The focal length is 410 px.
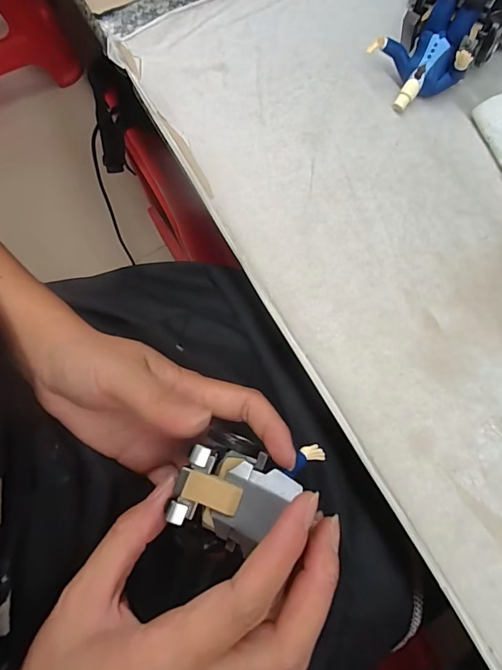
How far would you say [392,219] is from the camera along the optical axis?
208 mm

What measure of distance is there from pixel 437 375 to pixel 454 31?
179 millimetres

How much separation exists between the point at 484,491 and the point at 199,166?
21.5 cm

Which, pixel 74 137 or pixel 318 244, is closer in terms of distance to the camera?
pixel 318 244

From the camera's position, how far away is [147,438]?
0.756ft

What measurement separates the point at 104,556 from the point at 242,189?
0.181 metres

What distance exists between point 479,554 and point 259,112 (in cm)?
24.6

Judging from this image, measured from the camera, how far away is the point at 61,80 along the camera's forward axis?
1171 mm

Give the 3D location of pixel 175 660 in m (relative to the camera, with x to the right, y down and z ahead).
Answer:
(-0.023, 0.104, 0.145)

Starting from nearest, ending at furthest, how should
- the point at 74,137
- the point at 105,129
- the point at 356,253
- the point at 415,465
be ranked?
the point at 415,465
the point at 356,253
the point at 105,129
the point at 74,137

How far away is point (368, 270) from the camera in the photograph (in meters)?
0.204

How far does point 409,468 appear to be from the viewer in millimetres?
181

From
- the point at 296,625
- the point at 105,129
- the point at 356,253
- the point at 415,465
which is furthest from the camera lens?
the point at 105,129

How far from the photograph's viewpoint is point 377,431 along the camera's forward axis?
18.6 cm

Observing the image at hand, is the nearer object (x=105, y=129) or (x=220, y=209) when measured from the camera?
(x=220, y=209)

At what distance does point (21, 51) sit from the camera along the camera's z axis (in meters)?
1.095

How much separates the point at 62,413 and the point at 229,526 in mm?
108

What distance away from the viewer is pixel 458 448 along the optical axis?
0.590 ft

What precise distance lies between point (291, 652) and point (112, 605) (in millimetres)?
70

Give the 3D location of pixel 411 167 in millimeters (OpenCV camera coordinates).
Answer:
(89, -92, 212)

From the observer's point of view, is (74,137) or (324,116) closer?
(324,116)

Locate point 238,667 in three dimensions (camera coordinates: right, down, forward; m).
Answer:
(-0.003, 0.112, 0.151)

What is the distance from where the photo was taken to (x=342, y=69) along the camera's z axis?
0.231 metres
